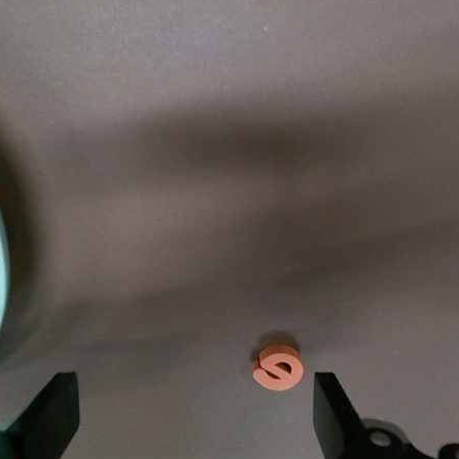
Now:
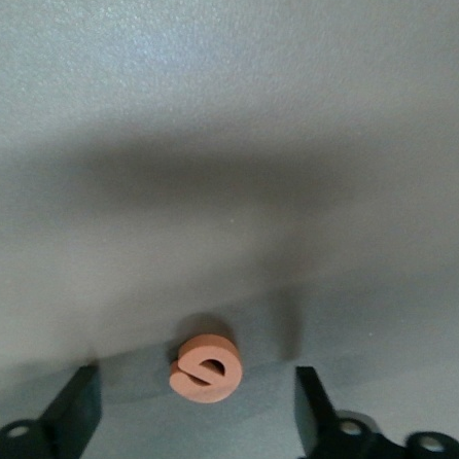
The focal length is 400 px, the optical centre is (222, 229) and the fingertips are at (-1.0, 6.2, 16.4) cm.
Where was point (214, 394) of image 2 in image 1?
[282, 385]
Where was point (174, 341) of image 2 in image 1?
[257, 347]
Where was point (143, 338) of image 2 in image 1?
[235, 343]
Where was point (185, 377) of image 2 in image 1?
[264, 372]
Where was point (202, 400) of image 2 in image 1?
[273, 388]
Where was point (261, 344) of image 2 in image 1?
[317, 353]
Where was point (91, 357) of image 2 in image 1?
[199, 352]
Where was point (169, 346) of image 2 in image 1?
[253, 350]
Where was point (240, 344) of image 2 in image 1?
[302, 352]
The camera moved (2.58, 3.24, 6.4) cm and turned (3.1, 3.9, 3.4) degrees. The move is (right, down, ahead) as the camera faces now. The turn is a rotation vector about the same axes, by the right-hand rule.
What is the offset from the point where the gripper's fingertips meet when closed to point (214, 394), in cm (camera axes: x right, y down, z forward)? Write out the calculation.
Match in image 1: (282, 385)
Lens distortion: small
Without the rotation = (282, 385) rotated by (-3.1, -3.9, -3.4) degrees = (265, 406)
Parallax in x = 265 − 214 = 51 px
Pixels from centre = 265 − 222 = 43 px
Depth = (focal length × move right − pixels from centre × move ahead) ÷ parallax = (400 × 2.58 − 43 × 6.4) ÷ 51 = (1032 − 275.2) ÷ 51 = 756.8 ÷ 51 = 14.8 cm
Right of the camera = (x − centre x) × depth ÷ focal length = (214 − 222) × 14.8 ÷ 400 = -0.3 cm
Down from the camera = (y − centre y) × depth ÷ focal length = (394 − 229) × 14.8 ÷ 400 = 6.1 cm
From the fingertips = (right, down, depth) − fingertips = (-0.3, 6.1, 14.8) − (-1.0, 6.2, 16.4) = (0.7, -0.1, -1.6) cm
Would the fingertips close on that exact spot? yes
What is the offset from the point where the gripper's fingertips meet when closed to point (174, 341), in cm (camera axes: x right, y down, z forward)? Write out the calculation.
Match in image 1: (257, 347)
Lens distortion: small
Without the rotation = (257, 347) rotated by (-3.1, -3.9, -3.4) degrees = (238, 369)
Parallax in x = 238 − 174 = 64 px
Pixels from centre = 238 − 222 = 16 px
Depth = (focal length × move right − pixels from centre × move ahead) ÷ parallax = (400 × 2.58 − 16 × 6.4) ÷ 64 = (1032 − 102.4) ÷ 64 = 929.6 ÷ 64 = 14.5 cm
Right of the camera = (x − centre x) × depth ÷ focal length = (174 − 222) × 14.5 ÷ 400 = -1.7 cm
Down from the camera = (y − centre y) × depth ÷ focal length = (341 − 229) × 14.5 ÷ 400 = 4.1 cm
From the fingertips = (right, down, depth) − fingertips = (-1.7, 4.1, 14.5) − (-1.0, 6.2, 16.4) = (-0.7, -2.1, -1.9) cm
Would the fingertips close on that exact spot? no
